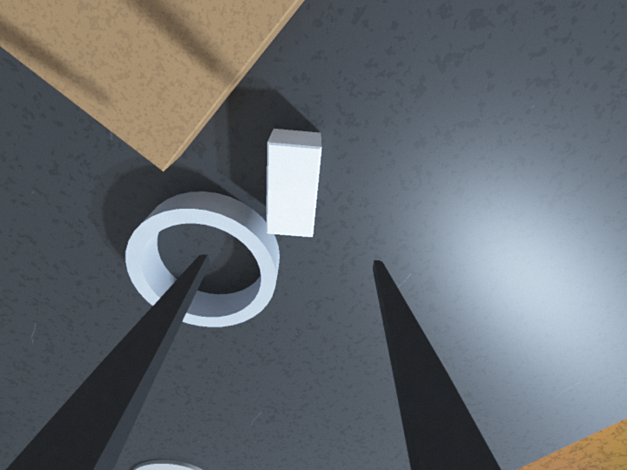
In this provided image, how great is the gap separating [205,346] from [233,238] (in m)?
0.117

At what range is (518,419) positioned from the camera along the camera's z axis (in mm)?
337

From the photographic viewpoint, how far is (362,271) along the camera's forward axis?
9.50 inches

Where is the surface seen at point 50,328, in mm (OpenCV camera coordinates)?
(-217, 77, 274)

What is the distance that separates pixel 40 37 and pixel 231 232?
0.397 feet

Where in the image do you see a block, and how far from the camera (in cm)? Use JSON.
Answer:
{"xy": [292, 181], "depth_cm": 17.3}

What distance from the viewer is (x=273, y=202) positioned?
18.0cm

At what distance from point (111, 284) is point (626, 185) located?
0.355 metres

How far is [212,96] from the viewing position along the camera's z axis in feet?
0.506

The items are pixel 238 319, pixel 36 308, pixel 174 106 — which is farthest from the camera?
pixel 36 308

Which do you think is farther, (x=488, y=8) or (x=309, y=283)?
(x=309, y=283)

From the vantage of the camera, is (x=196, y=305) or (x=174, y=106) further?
(x=196, y=305)

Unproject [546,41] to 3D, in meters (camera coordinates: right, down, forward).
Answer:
(0.116, -0.097, 0.165)

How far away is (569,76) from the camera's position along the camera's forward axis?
17.3 centimetres

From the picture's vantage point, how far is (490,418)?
33.7cm

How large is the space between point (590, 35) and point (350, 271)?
0.184 metres

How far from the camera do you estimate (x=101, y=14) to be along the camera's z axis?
0.138 metres

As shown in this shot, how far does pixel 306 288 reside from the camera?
25.0 cm
